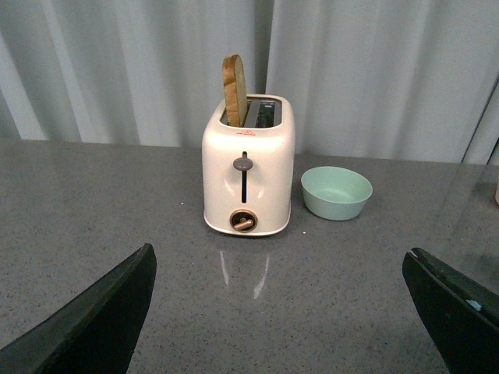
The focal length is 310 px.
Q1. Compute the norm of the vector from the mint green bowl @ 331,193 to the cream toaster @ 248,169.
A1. 257mm.

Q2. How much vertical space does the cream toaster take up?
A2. 167mm.

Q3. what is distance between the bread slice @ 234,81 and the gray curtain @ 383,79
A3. 378mm.

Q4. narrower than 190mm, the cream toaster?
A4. Yep.

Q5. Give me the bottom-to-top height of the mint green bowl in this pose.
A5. 49mm.

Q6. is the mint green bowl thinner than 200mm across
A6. Yep.

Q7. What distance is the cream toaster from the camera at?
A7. 380mm.

